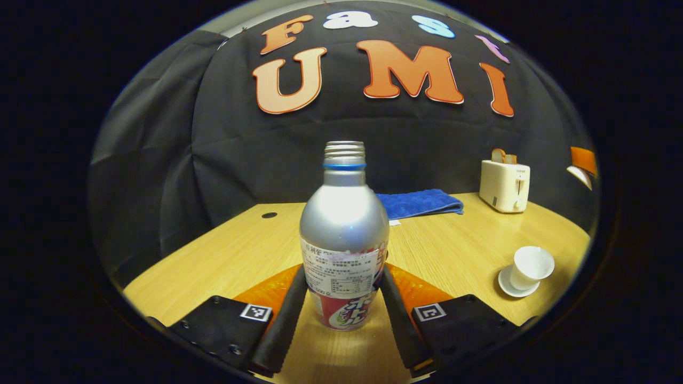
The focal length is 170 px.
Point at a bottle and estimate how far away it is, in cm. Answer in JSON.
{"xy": [344, 220], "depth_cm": 8.2}
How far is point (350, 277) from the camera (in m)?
0.084
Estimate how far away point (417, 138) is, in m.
0.405
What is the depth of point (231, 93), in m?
0.384
